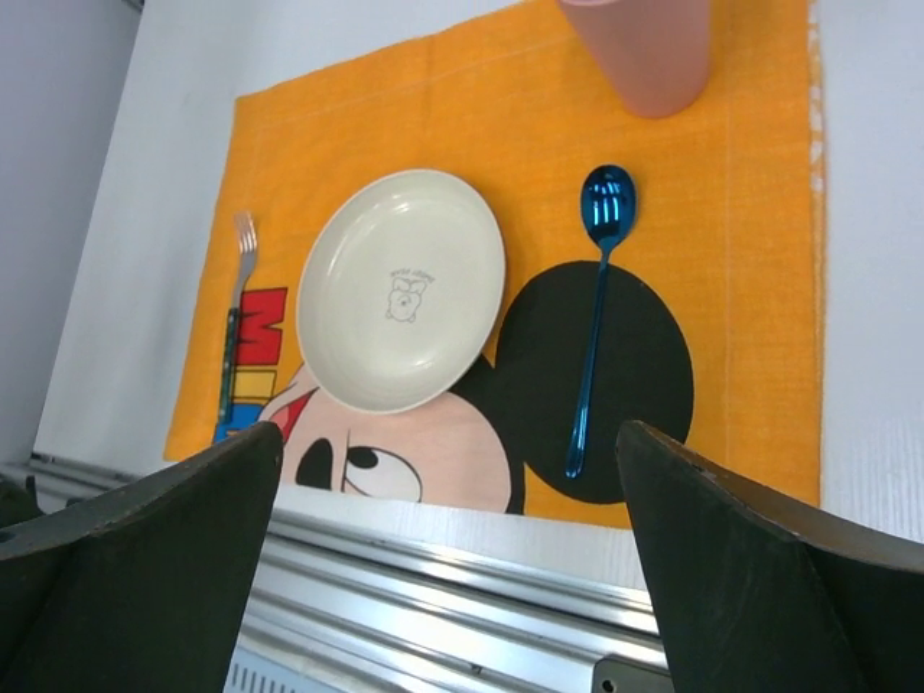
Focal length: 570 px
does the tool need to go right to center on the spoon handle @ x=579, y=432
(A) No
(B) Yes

(B)

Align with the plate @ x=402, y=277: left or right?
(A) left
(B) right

(A)

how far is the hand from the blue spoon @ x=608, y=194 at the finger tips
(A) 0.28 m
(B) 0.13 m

(A)

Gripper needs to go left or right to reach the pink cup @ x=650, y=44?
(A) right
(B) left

(A)

